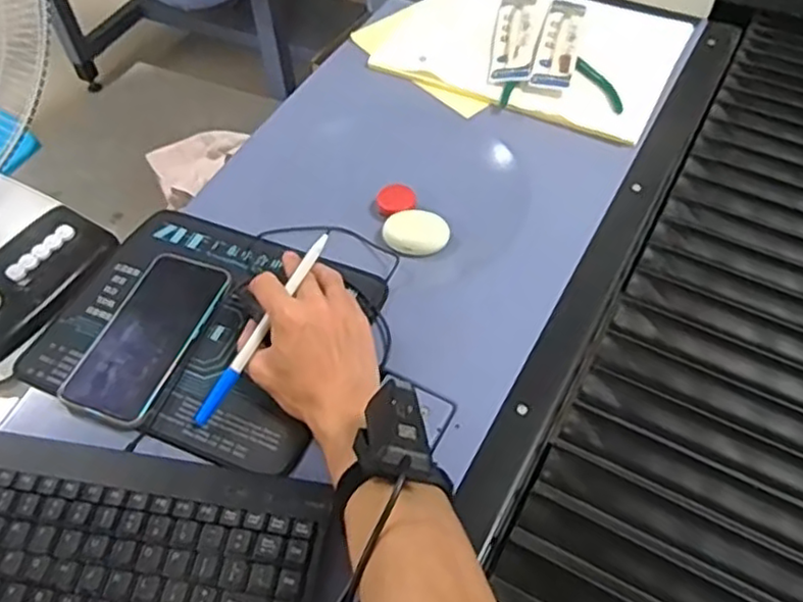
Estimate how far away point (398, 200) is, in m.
0.704
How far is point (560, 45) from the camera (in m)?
0.790
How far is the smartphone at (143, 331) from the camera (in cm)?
58.1
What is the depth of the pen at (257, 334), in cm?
53.5
